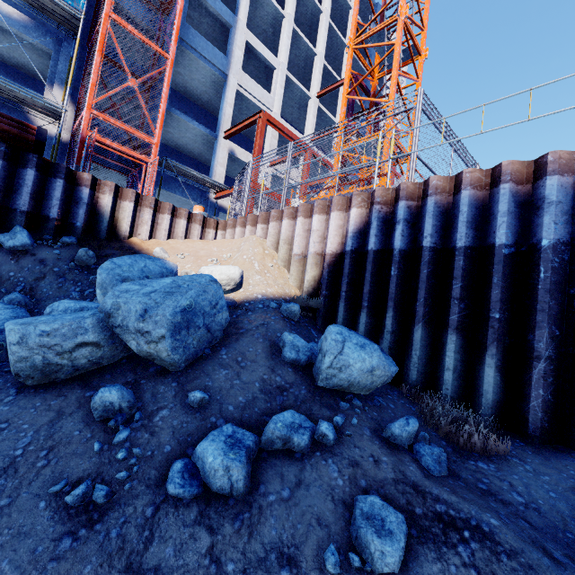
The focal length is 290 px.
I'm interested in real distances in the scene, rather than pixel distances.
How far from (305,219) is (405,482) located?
5.56 m

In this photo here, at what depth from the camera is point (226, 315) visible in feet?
14.3

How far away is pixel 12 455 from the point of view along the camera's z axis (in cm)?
239

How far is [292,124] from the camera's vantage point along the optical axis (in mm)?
28531

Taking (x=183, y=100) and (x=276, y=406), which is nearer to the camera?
(x=276, y=406)

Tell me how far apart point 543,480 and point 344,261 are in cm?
411

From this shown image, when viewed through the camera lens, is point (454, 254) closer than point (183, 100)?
Yes

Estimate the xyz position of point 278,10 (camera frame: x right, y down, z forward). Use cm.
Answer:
(-64, -2088, 2166)

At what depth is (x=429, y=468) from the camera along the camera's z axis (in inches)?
106

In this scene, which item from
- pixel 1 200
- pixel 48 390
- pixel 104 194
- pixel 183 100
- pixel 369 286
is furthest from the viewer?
pixel 183 100

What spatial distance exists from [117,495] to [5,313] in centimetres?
343

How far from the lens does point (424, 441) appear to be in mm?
3150

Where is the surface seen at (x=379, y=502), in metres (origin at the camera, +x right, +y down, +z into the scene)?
(0.72, 1.68, 2.24)

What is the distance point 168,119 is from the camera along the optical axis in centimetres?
1702

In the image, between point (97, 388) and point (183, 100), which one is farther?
point (183, 100)

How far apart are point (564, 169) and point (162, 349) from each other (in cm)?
559

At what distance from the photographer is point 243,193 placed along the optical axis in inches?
428

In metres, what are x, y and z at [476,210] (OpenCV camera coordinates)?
(2.92, -1.19, 4.44)

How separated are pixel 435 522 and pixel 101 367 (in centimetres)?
375

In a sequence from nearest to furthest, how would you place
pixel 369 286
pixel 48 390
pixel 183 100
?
pixel 48 390
pixel 369 286
pixel 183 100

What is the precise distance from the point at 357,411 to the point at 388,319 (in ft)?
7.33

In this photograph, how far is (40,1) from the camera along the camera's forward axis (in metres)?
11.3

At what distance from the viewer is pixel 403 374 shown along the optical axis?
4.87 metres
